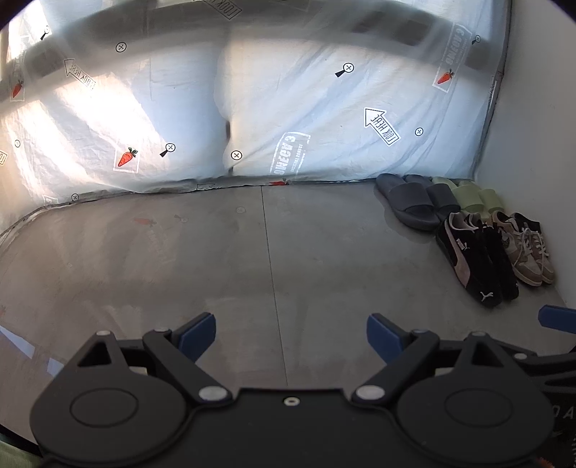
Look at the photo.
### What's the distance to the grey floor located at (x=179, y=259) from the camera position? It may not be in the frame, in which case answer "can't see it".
roughly 51.8 cm

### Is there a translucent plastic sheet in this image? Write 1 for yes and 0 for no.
1

